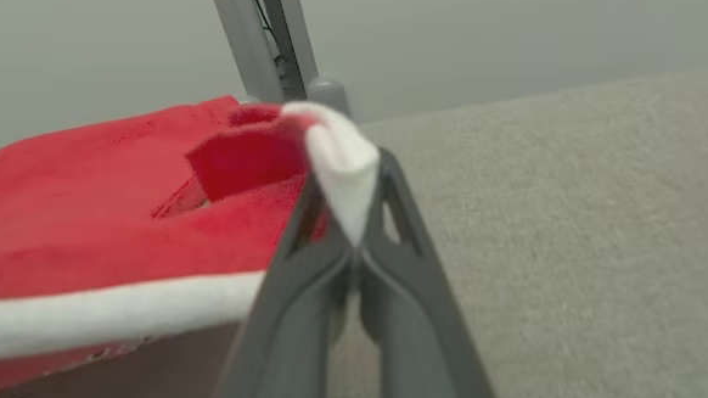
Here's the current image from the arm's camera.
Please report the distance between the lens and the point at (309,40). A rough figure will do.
The point at (309,40) sits about 58 centimeters away.
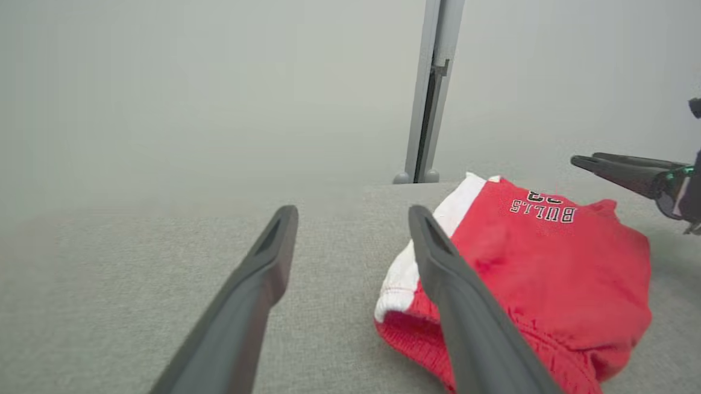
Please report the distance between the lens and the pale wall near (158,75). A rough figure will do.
The pale wall near (158,75) sits about 56 centimeters away.
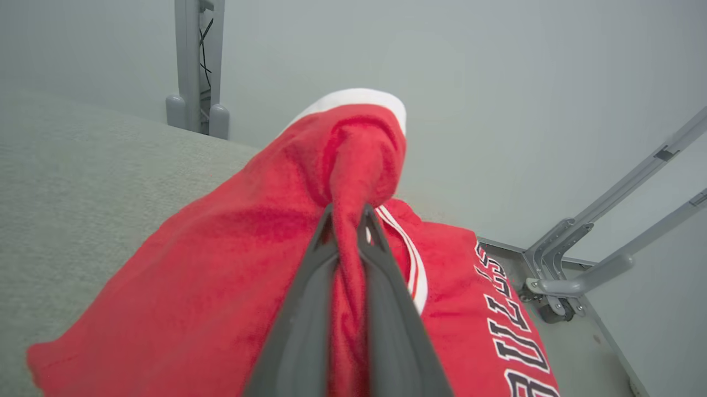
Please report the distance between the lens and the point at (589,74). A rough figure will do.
The point at (589,74) sits about 52 centimeters away.
